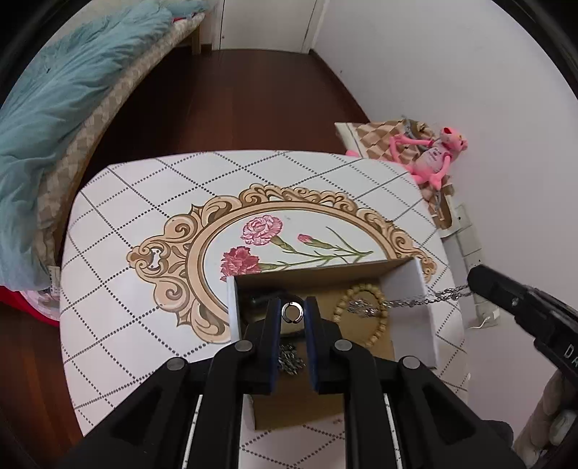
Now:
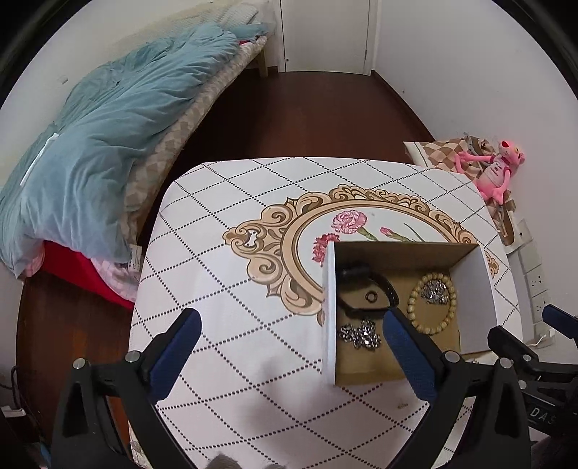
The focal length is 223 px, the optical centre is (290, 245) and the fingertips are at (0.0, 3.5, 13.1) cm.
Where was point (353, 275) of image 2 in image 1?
[264, 302]
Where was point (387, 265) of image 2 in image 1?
[305, 284]
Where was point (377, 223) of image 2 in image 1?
[295, 230]
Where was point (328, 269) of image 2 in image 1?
[229, 304]
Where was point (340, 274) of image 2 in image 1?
[248, 303]
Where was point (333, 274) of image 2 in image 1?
[234, 309]
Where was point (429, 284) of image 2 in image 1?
[355, 297]
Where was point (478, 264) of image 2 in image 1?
[412, 277]
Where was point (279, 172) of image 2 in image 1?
[184, 173]
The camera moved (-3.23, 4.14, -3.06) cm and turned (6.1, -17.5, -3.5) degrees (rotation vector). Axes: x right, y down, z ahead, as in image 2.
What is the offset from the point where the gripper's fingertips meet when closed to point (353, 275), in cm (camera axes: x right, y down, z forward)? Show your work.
In image 1: (264, 302)
Lens distortion: small
Corrected for the turn = (264, 302) rotated by (-6.1, 17.5, 3.5) degrees = (329, 329)
Disparity in y = 329 - 275 = 54 px
Pixels from centre = 329 - 245 = 84 px
Depth = (focal length * move down - pixels from centre * move ahead) / disparity = (223 * 4.14 - 84 * (-3.06)) / 54 = (923.22 - (-257.04)) / 54 = 1180.26 / 54 = 21.9 cm
Right of the camera ≈ 6.5 cm
Down from the camera ≈ 3.1 cm
Offset = (right, down, depth) - fingertips = (6.5, 3.1, 21.9) - (0.0, 3.5, 13.1) = (6.5, -0.4, 8.8) cm
Between the fingers? no
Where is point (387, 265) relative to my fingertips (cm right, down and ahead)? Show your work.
In image 1: (305, 284)
Lens distortion: small
Corrected for the turn = (305, 284) rotated by (-6.1, 17.5, 3.5) degrees = (375, 316)
Disparity in y = 316 - 265 = 51 px
Pixels from centre = 316 - 245 = 71 px
Depth = (focal length * move down - pixels from centre * move ahead) / disparity = (223 * 4.14 - 71 * (-3.06)) / 51 = (923.22 - (-217.26)) / 51 = 1140.48 / 51 = 22.4 cm
Right of the camera ≈ 10.5 cm
Down from the camera ≈ 2.2 cm
Offset = (right, down, depth) - fingertips = (10.5, 2.2, 22.4) - (0.0, 3.5, 13.1) = (10.5, -1.3, 9.3) cm
Between the fingers? no
